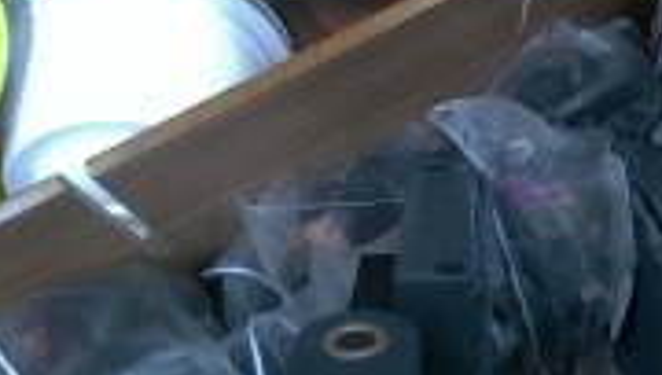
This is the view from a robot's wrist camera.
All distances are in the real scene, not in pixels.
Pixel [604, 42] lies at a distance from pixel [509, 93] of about 1.8 cm.
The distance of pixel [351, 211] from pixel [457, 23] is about 3.2 cm.
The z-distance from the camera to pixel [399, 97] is 12.2 cm.
